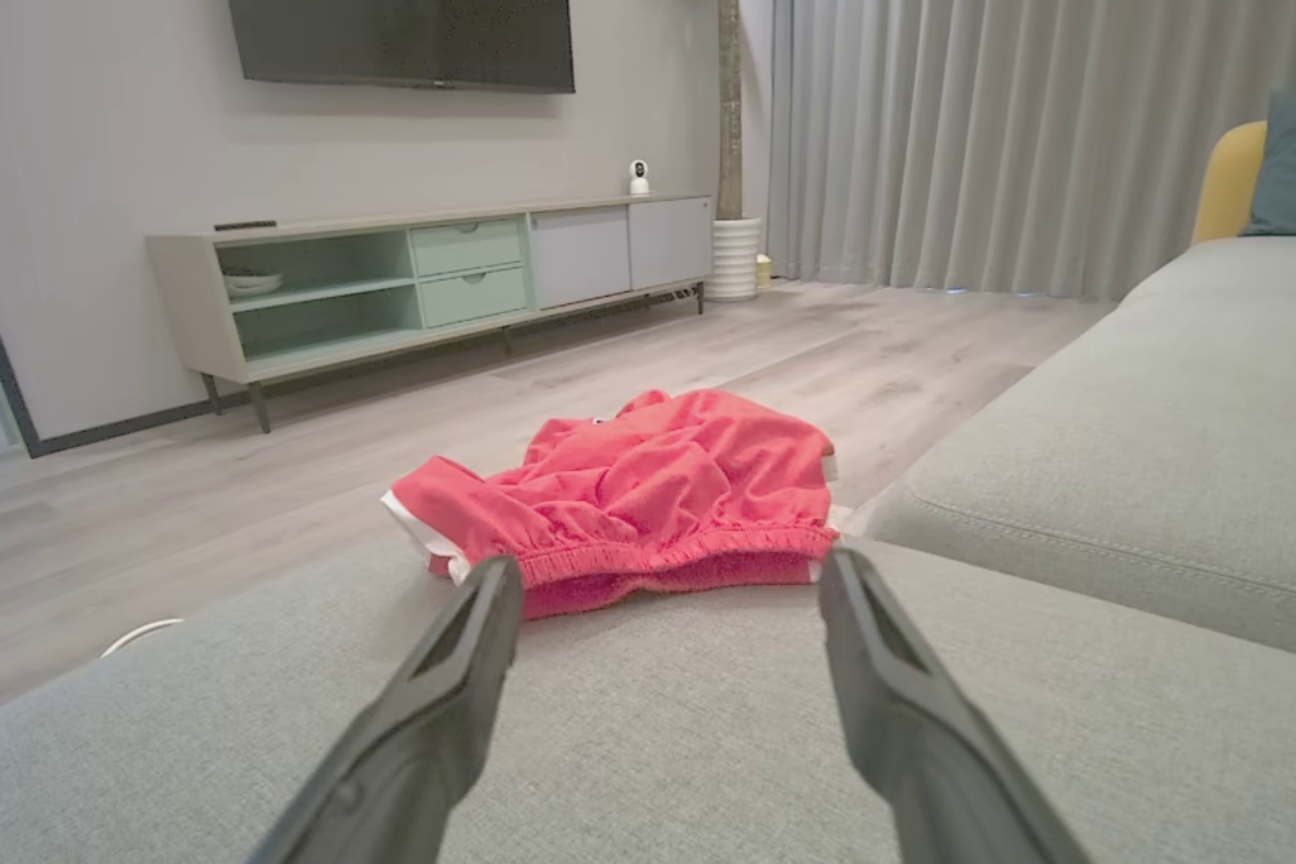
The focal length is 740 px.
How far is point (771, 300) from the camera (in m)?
3.531
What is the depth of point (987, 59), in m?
3.230
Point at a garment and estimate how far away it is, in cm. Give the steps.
Pixel: (668, 500)
Opposite edges: (407, 528), (824, 475)
Size in the image = √((824 - 407)² + (528 - 475)²) = 420 px
Physical size ≈ 24.8 cm
Depth = focal length · physical size / size in the image = 740 · 24.8 / 420 = 43.7 cm
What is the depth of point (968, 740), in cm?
7.3
